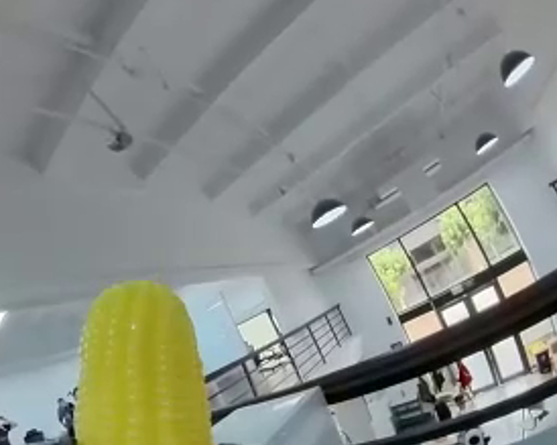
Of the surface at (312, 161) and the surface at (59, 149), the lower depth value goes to the surface at (59, 149).
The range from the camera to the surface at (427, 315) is 25.1 feet.
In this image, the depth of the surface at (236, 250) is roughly 16.3 feet.
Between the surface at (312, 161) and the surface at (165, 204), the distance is 9.9 feet.
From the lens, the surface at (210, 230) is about 15.1 feet away.
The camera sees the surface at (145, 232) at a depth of 11.0 feet.
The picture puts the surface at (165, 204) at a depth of 13.1 feet.
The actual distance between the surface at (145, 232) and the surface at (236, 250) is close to 6.1 feet.
